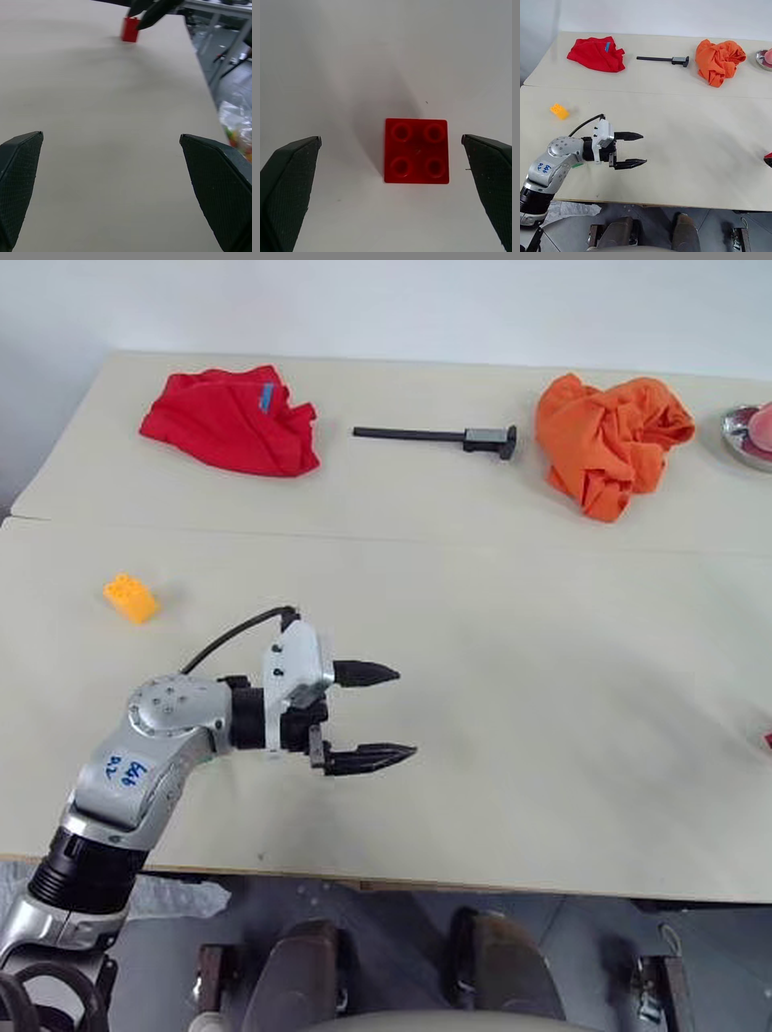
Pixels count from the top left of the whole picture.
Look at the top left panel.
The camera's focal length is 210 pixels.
**Question:** Ignore everything else; how wide is the red cube at (129, 29)?
**Answer:** around 3.2 centimetres

**Question:** How long is the red cube at (129, 29) in reality?
**Answer:** around 4.5 centimetres

**Question:** Can you tell how far the red cube at (129, 29) is from the camera?
**Answer:** around 42.3 centimetres

